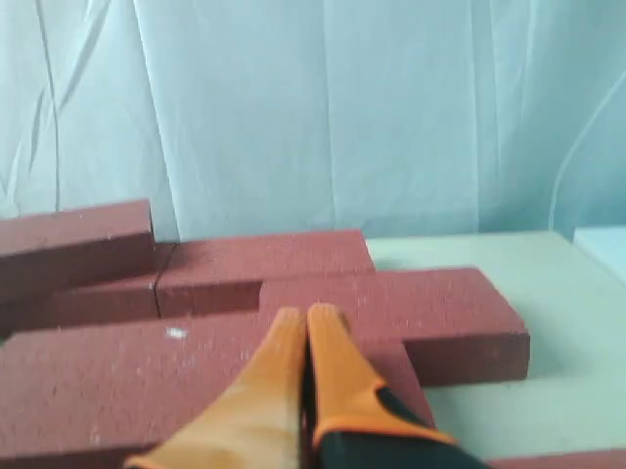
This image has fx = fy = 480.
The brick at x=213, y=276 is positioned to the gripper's left.
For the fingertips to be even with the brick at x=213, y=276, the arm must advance 375 mm.
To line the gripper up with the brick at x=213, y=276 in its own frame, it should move 103 mm left and 178 mm down.
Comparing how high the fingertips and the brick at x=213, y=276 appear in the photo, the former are lower.
